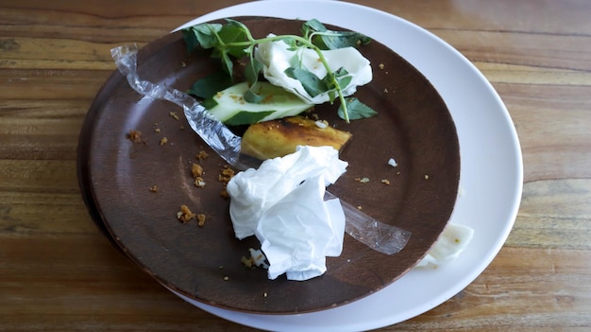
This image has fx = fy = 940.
Checking: how far is the crumpled white tissue seen at (291, 210) from the surface at (486, 98)?

209mm.

Check whether the distance from the camera to the plastic packaging piece seen at (232, 152) exceeds 430mm.

Yes.

Guess how far the crumpled white tissue seen at (291, 210) is from the lens.

567mm.

Depth reading at the cucumber slice seen at (254, 112)?

643mm.

So which is further, the brown ceramic plate seen at (214, 241) or the surface at (486, 98)?

The surface at (486, 98).

Which has the larger distance to the camera, the surface at (62, 86) or the surface at (10, 263)?

The surface at (62, 86).

i need the depth for the surface at (530, 192)

673mm.

Distance, the cucumber slice seen at (254, 112) to the plastic packaging piece seen at (232, 152)?

33mm.

